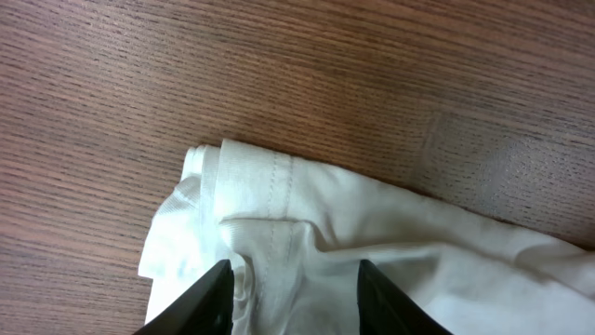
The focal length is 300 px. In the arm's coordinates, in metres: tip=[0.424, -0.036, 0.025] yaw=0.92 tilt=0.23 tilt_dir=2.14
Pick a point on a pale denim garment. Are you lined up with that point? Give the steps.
Pale denim garment: pixel (270, 209)
Where the gripper would land: (291, 244)
Gap right in the image ≈ -0.008 m
Gap up in the image ≈ 0.013 m
Image right, in the arm's axes = (cos(yaw), sin(yaw)) = (cos(0.92), sin(0.92)) = (0.606, 0.796)
Image up, in the arm's axes = (-sin(yaw), cos(yaw)) = (-0.796, 0.606)
Move = gap right × image right + gap up × image up = -0.008 × (0.606, 0.796) + 0.013 × (-0.796, 0.606) = (-0.015, 0.002) m
Goal = tip + move = (0.424, -0.036) + (-0.015, 0.002) = (0.409, -0.034) m
Length of the move = √((-0.015)² + 0.002²) = 0.015 m
Lined up (within 0.02 m)? 0.015 < 0.02, so yes
